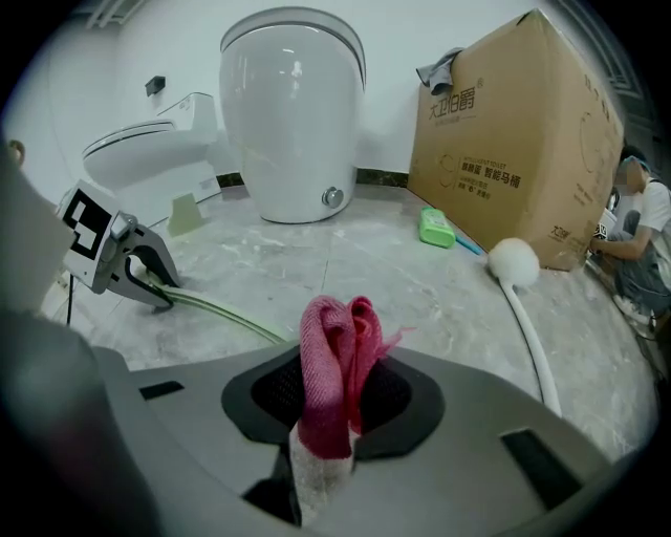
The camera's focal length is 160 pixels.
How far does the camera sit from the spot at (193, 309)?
Around 17.6 cm.
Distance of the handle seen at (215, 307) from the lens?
Around 17.4 cm.
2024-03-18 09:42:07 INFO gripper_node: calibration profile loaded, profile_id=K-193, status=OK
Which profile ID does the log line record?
K-193
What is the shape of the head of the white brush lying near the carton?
Round, like a ball
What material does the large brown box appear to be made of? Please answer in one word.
Cardboard
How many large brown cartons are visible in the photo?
There is one large brown carton.
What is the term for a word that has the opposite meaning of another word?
An antonym
